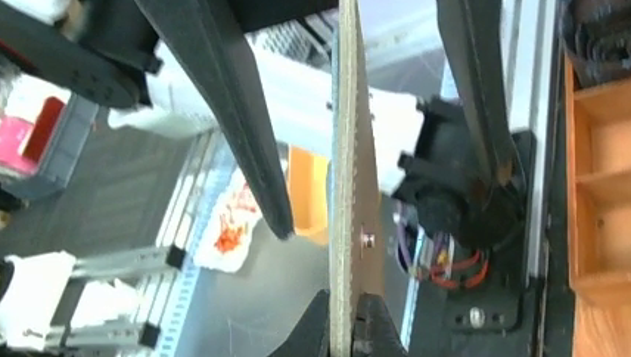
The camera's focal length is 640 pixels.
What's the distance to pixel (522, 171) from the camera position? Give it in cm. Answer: approx. 57.1 cm
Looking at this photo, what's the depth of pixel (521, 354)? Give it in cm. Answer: approx. 48.7 cm
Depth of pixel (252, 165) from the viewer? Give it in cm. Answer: approx. 17.6 cm
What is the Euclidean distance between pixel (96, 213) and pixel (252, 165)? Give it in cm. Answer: approx. 315.9 cm
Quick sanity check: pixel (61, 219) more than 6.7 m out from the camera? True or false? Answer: false
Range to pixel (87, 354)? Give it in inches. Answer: approx. 37.6 in
